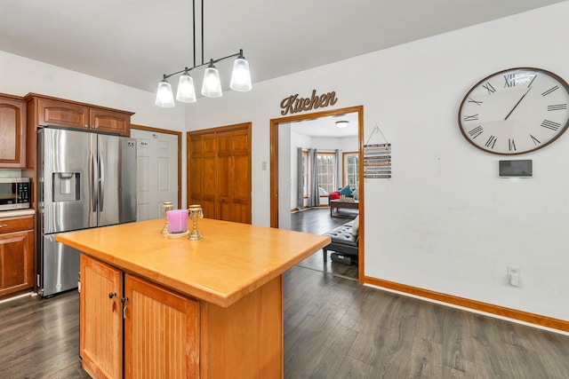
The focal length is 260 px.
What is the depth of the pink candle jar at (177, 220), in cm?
156.9
